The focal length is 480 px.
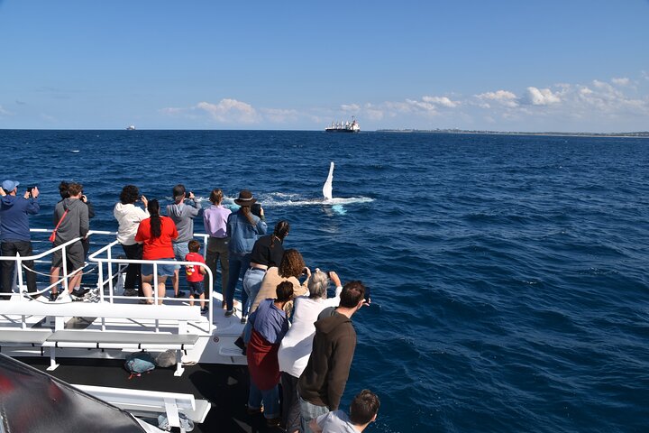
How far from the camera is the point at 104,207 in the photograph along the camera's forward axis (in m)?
31.9

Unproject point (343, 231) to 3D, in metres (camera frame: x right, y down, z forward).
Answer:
(1.12, 0.86, 27.97)

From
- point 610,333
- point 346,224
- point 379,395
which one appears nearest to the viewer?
point 379,395

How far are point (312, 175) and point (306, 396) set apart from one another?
5431 cm

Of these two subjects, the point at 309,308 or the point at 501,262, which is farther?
the point at 501,262

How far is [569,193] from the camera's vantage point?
150 ft

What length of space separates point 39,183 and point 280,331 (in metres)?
45.7

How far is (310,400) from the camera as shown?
4.79 m

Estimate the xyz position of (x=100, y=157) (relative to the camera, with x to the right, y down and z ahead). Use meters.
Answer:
(-36.55, -9.63, 79.12)

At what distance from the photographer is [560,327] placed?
46.7ft

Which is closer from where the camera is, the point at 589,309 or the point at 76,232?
the point at 76,232

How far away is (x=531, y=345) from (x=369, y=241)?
1320 centimetres

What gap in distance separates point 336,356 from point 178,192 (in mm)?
4769

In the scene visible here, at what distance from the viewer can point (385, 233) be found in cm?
2775

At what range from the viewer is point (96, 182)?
4600cm

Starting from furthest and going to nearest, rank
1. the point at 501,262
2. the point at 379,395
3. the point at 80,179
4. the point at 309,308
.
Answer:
1. the point at 80,179
2. the point at 501,262
3. the point at 379,395
4. the point at 309,308

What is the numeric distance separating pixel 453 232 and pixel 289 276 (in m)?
23.7

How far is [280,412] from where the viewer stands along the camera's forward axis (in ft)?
20.3

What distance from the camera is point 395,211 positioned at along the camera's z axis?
34906 mm

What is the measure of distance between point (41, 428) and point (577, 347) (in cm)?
1335

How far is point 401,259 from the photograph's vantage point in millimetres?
22062

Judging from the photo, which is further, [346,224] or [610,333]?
[346,224]

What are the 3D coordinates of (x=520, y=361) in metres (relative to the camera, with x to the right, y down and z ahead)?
(4.88, 3.60, 12.06)
